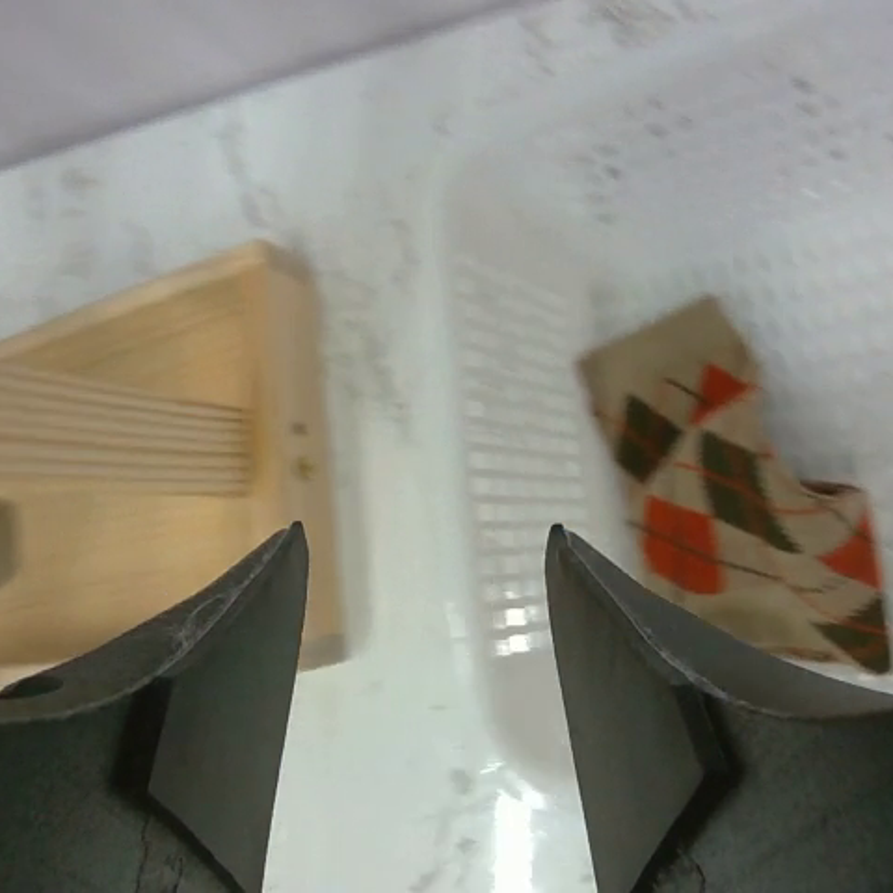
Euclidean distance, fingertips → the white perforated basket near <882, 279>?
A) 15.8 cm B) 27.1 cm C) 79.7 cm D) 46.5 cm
B

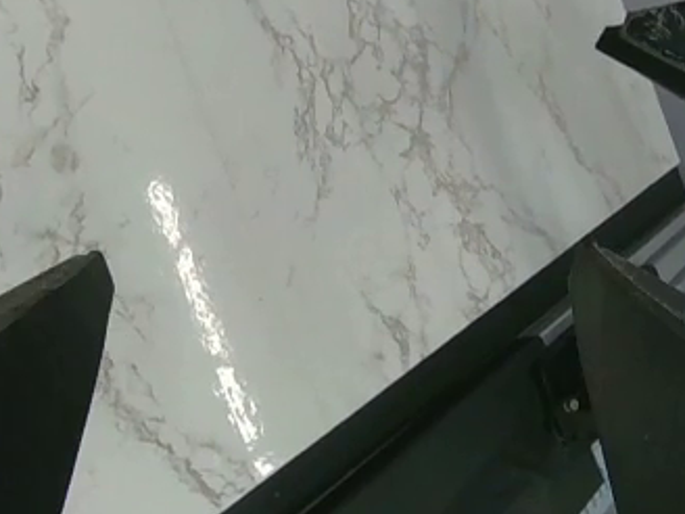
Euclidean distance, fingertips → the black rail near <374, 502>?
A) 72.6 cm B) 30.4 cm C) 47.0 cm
B

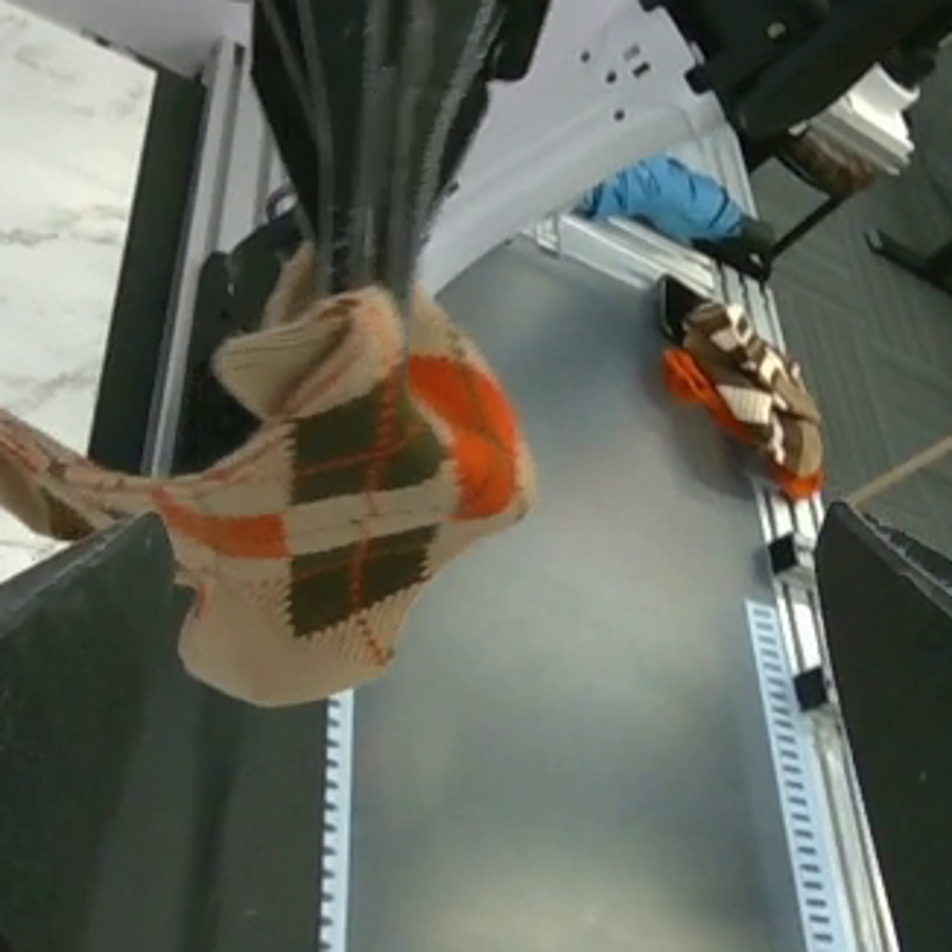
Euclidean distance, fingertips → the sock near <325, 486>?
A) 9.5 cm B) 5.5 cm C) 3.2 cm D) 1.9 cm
B

